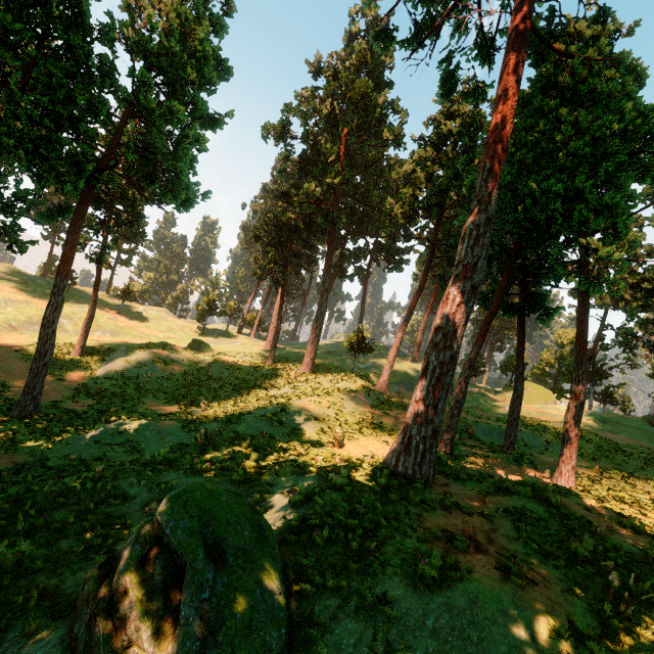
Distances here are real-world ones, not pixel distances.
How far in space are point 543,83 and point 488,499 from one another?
18.5 meters

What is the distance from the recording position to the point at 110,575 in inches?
205

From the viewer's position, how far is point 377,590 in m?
6.08

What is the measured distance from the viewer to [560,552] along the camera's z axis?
753 cm

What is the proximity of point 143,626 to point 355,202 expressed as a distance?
4662cm

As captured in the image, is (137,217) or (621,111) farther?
(137,217)

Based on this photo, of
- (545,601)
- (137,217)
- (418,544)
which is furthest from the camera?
(137,217)

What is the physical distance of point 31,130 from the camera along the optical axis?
14867 mm

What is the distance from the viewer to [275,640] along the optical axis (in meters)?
5.06

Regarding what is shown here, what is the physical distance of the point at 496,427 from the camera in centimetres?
2684

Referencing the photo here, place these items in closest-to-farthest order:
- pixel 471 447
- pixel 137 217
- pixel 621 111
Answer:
pixel 621 111, pixel 471 447, pixel 137 217

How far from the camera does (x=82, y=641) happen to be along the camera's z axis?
4.60 m

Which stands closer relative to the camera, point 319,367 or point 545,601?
point 545,601

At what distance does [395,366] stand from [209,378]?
982 inches

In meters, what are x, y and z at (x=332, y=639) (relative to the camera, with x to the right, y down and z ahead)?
(0.09, 5.18, 5.43)

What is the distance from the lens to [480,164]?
11734 millimetres

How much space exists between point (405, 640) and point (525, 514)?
18.9 feet

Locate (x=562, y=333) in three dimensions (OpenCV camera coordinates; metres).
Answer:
(42.41, 1.20, 58.88)

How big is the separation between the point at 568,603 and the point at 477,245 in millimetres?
9467

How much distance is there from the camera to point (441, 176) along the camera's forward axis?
84.4 ft

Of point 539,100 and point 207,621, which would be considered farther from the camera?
point 539,100

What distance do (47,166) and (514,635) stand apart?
80.3 feet

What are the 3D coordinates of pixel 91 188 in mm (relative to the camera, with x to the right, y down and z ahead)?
(-13483, -7926, 18719)
